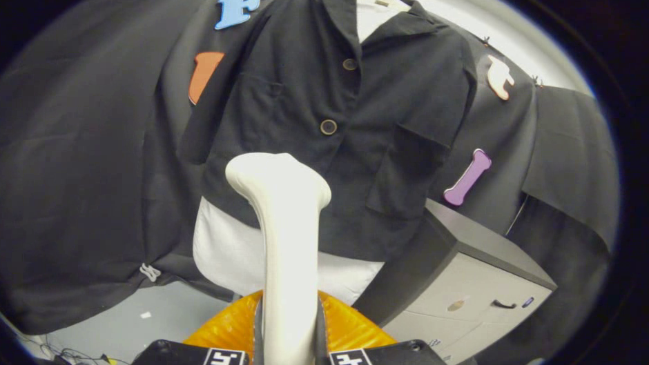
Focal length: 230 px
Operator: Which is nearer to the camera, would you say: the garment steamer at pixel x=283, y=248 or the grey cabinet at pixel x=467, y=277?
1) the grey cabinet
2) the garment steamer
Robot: 2
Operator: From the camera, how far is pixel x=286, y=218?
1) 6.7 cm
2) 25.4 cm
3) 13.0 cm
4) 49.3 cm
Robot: 3
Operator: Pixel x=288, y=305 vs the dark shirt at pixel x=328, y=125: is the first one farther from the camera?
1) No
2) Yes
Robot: 1
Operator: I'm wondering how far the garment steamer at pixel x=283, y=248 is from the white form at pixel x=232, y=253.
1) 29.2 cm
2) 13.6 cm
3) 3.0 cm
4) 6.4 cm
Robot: 1
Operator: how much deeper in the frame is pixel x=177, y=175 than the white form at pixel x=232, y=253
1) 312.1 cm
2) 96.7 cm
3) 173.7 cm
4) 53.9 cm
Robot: 4
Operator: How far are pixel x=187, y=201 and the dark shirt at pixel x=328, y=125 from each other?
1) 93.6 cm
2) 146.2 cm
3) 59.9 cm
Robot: 1
